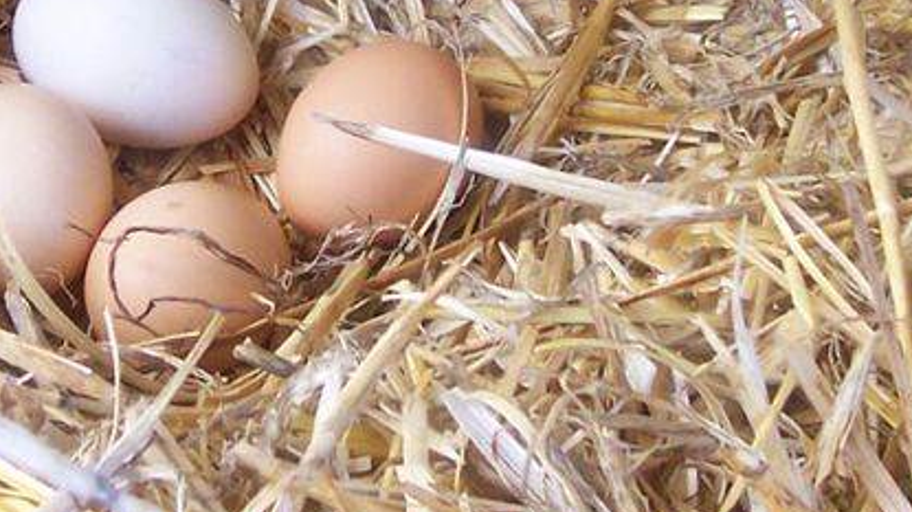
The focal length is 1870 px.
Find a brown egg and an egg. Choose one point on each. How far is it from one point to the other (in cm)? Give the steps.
Brown egg: pixel (368, 165), depth ≈ 39.9 cm
Egg: pixel (137, 49), depth ≈ 41.9 cm
Difference across the image ≈ 5.7 cm
Depth difference = 41.9 - 39.9 = 2.0 cm
Straight-line distance = sqrt(difference across the image^2 + depth difference^2) = sqrt(5.7^2 + 2.0^2) = 6.0 cm
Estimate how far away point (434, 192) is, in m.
0.408
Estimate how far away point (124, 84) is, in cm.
42.2
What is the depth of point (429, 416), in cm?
34.6
